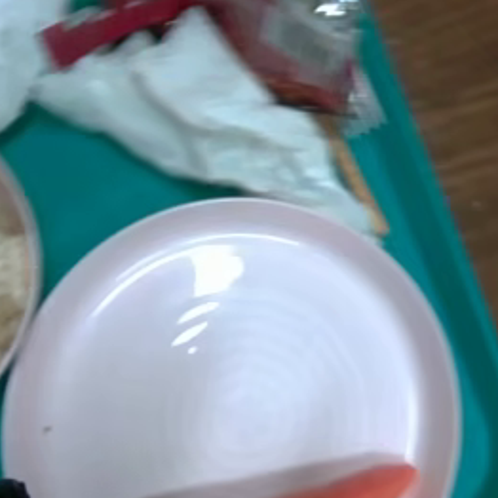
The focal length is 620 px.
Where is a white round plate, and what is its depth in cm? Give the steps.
Pixel: (234, 371)
Edge pixels: (4, 418), (459, 418)
Span in the image = 459 − 4 = 455 px
Actual span ≈ 18.6 cm
Depth = focal length × actual span ÷ span in the image = 620 × 18.6 ÷ 455 = 25.3 cm
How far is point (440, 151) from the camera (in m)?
0.32
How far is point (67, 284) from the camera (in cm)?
23.4
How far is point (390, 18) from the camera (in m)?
0.32
